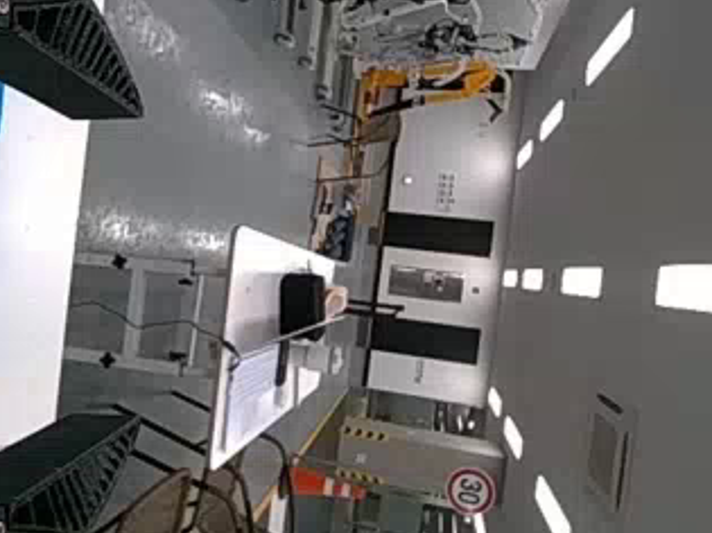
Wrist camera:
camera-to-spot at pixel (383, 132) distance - 4.53m
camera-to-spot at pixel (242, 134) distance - 2.86m
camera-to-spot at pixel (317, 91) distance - 4.23m
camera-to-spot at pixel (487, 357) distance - 9.19m
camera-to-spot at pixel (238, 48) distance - 2.64m
